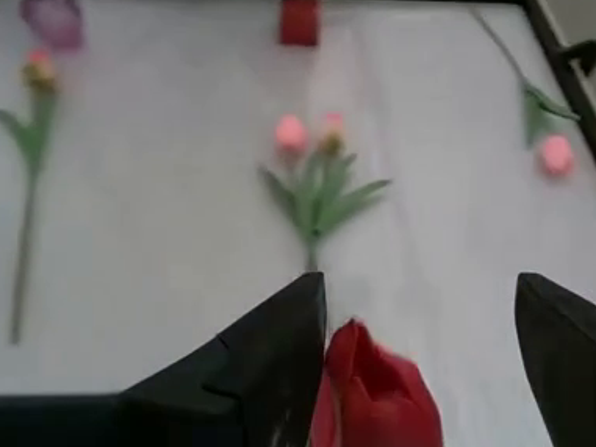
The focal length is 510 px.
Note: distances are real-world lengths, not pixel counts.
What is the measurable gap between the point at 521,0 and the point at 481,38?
0.385 ft

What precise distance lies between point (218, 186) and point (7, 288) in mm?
203

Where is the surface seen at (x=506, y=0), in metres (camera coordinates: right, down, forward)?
(0.322, -0.347, 0.733)

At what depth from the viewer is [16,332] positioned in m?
0.456

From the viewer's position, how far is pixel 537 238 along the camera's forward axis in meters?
0.506

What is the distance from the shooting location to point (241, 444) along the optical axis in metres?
0.063

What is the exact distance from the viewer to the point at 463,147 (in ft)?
1.883

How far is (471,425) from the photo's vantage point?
40.6 centimetres

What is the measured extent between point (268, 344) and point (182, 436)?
26 mm

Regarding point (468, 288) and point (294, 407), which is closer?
point (294, 407)

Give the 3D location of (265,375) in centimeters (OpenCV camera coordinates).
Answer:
(-0.4, 2.0, 6.9)

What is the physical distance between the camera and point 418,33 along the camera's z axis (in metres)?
0.691

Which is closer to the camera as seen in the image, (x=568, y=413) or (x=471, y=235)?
(x=568, y=413)

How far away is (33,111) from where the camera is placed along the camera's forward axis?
586 millimetres

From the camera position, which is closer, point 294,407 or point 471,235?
point 294,407

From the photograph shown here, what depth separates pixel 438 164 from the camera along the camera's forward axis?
56.0 centimetres

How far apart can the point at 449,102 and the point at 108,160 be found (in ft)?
1.315

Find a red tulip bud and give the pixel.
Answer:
[376,410]
